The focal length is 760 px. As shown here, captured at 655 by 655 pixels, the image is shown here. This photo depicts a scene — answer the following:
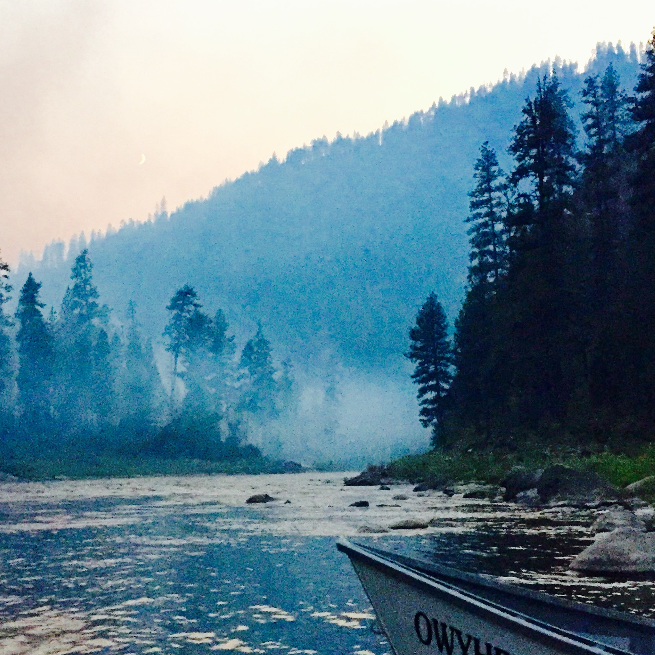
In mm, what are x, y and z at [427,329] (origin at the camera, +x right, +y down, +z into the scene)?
(10186, 272, 79194)

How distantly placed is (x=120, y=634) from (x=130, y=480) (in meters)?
57.9

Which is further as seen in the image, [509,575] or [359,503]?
[359,503]

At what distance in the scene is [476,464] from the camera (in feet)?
161

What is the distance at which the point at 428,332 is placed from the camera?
7912cm

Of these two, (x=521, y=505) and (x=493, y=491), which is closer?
(x=521, y=505)

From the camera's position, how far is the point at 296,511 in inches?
1293

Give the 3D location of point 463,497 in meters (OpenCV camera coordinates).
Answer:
(6.90, 8.72, 38.85)

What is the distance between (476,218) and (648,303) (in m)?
41.0

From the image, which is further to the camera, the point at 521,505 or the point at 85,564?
the point at 521,505

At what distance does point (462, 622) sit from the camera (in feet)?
18.4

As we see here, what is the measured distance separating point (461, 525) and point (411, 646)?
20.3m

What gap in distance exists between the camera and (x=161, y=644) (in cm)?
1074

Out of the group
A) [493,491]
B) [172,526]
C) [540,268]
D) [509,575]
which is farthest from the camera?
[540,268]

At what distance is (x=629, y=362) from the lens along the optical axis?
42.5 meters

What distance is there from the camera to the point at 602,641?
7.10m

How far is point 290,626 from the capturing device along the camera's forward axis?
11920 millimetres

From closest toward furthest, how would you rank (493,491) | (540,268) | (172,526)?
1. (172,526)
2. (493,491)
3. (540,268)

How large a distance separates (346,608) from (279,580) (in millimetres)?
3030

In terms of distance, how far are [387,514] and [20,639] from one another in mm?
20615

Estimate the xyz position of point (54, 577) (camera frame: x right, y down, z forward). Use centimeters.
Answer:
(-596, 546, 1602)

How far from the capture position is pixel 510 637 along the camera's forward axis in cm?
533

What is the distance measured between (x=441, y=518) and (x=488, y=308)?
1500 inches
